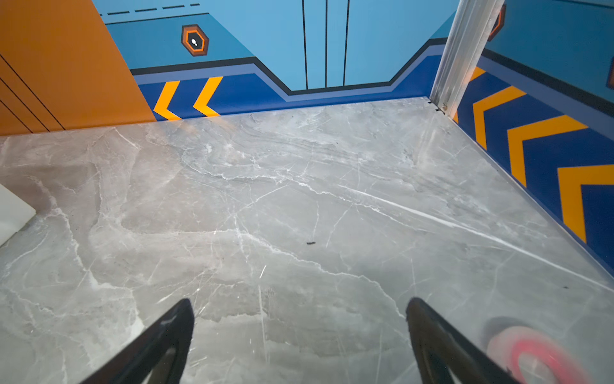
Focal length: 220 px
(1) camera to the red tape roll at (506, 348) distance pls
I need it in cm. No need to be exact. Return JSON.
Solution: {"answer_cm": 15}
